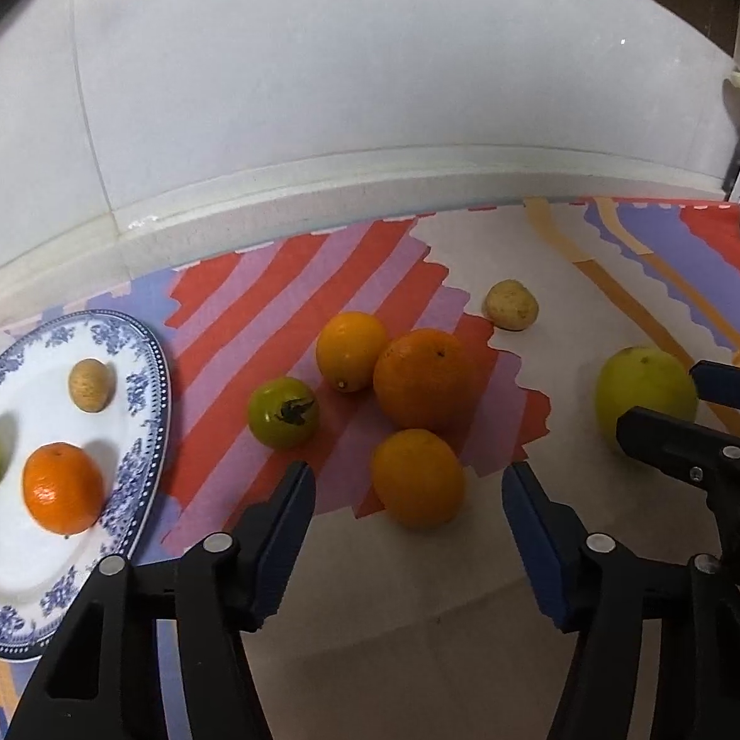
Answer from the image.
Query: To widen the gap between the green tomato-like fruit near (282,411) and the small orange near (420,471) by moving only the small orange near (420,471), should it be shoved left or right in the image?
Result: Right.
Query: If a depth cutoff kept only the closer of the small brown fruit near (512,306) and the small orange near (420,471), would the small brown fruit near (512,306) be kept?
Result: No.
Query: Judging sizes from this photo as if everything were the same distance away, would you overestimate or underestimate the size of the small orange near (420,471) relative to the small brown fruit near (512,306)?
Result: Overestimate.
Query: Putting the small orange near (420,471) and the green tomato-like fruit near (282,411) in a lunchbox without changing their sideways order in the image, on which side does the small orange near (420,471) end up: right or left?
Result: Right.
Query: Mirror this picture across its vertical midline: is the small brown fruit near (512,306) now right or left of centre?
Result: Left.
